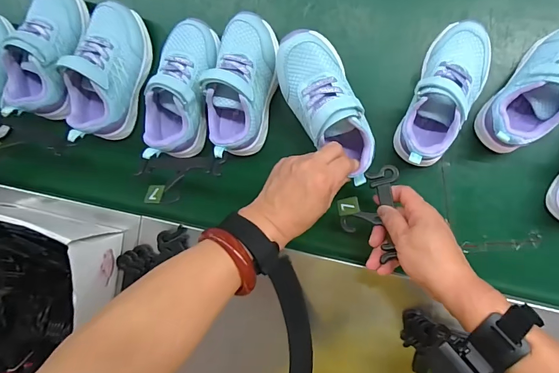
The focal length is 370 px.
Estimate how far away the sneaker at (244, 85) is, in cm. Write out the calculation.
Edges: (241, 11), (238, 155)
True size across the line of sight ≈ 16.9 cm
Size in the image = √((241 − 238)² + (155 − 11)²) = 144 px
Depth = focal length × true size ÷ size in the image = 370 × 16.9 ÷ 144 = 43.4 cm
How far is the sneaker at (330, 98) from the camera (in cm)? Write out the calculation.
Edges: (290, 32), (362, 184)
True size across the line of sight ≈ 17.9 cm
Size in the image = √((362 − 290)² + (184 − 32)²) = 168 px
Depth = focal length × true size ÷ size in the image = 370 × 17.9 ÷ 168 = 39.4 cm
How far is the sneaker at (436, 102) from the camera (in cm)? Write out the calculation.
Edges: (474, 21), (416, 165)
True size across the line of sight ≈ 17.0 cm
Size in the image = √((474 − 416)² + (165 − 21)²) = 155 px
Depth = focal length × true size ÷ size in the image = 370 × 17.0 ÷ 155 = 40.6 cm
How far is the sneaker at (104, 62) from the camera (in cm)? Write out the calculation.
Edges: (105, 1), (104, 139)
True size across the line of sight ≈ 16.7 cm
Size in the image = √((105 − 104)² + (139 − 1)²) = 138 px
Depth = focal length × true size ÷ size in the image = 370 × 16.7 ÷ 138 = 44.8 cm
